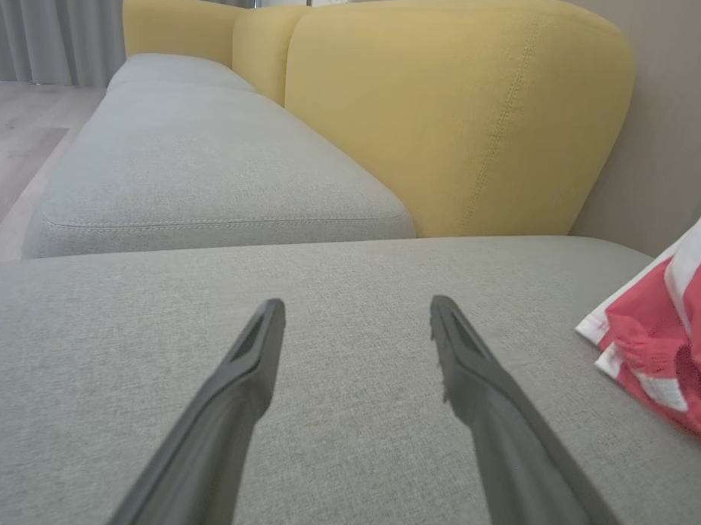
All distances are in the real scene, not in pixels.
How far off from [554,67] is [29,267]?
654 millimetres

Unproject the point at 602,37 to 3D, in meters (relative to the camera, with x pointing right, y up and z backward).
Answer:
(0.374, 0.336, -0.539)

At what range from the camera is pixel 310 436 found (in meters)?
0.183

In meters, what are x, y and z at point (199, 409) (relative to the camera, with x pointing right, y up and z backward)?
(-0.029, -0.028, -0.069)

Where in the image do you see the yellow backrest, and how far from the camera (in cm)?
(460, 116), 59.3 cm

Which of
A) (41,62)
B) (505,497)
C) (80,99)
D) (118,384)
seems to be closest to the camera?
(505,497)

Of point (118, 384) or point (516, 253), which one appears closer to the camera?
point (118, 384)

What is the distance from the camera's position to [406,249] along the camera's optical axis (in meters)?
0.411

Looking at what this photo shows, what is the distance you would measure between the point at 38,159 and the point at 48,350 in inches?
67.59

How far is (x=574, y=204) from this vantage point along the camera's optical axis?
2.243 ft

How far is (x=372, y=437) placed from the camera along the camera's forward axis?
187mm

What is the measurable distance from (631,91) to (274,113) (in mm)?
813

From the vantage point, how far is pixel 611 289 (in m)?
0.385

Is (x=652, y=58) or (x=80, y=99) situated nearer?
(x=652, y=58)

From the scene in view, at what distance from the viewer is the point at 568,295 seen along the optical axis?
355 millimetres

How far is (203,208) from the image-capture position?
1.617 feet

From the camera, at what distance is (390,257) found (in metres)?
0.382

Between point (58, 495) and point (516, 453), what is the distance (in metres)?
0.182
